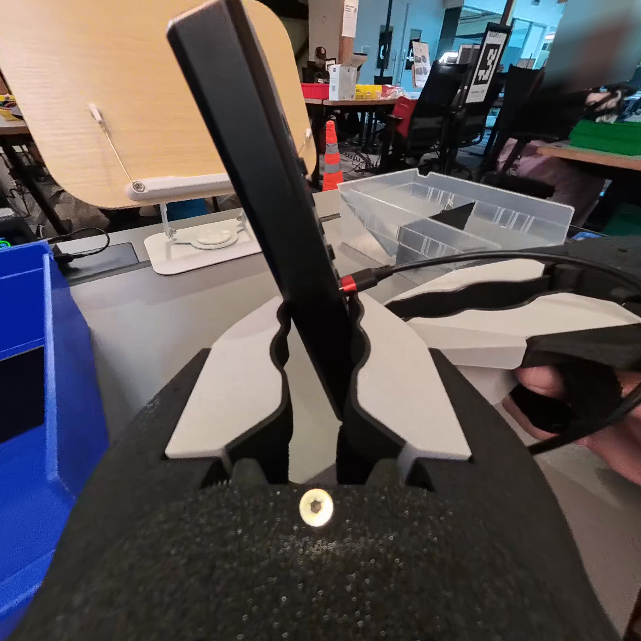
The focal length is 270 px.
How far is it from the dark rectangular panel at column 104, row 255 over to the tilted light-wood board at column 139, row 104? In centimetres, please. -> About 25.8 centimetres
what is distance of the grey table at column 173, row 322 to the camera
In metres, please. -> About 0.340 metres
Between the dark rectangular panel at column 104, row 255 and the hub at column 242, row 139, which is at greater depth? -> The dark rectangular panel
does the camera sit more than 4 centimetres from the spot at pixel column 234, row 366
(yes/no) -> Yes
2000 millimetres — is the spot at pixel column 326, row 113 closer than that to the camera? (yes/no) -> No
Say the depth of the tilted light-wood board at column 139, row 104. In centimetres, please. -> About 32.4 centimetres
